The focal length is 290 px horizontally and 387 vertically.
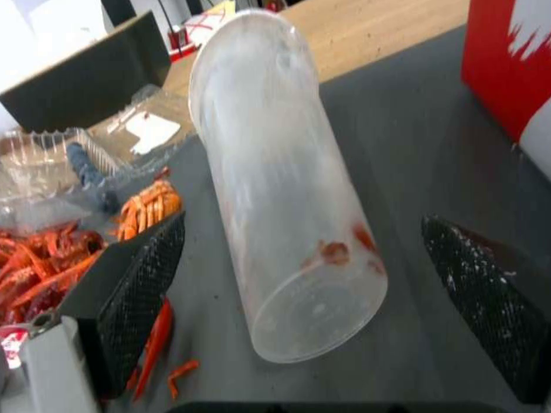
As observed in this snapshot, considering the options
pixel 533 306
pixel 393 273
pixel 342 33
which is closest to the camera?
pixel 533 306

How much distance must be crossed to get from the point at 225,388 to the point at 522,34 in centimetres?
19.8

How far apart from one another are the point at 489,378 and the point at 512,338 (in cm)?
4.7

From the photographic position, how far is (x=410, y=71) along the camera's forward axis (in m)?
0.244

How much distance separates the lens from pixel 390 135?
206mm

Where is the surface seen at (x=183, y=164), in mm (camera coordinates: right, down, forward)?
(-95, -33, 293)

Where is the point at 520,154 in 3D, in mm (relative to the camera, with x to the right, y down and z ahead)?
(141, -22, 159)

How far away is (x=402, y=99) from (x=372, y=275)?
0.154 meters

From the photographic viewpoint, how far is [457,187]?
0.161 m

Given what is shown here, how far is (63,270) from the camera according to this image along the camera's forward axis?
221mm

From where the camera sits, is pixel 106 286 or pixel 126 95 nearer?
pixel 106 286

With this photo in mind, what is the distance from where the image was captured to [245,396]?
14.1 cm

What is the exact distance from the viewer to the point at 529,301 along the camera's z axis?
2.83 inches

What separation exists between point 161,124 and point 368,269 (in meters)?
0.332

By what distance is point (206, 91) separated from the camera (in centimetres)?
17.9

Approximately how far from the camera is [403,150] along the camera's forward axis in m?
0.193

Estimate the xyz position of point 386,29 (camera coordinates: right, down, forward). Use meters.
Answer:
(0.125, -0.150, 0.315)

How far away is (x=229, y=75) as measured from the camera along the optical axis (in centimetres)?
16.7

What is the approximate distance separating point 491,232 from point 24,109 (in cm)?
59.9

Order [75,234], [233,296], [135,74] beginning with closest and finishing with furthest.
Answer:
[233,296], [75,234], [135,74]

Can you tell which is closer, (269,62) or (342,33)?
(269,62)

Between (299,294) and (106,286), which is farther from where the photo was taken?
(299,294)

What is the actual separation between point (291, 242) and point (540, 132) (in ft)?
0.424
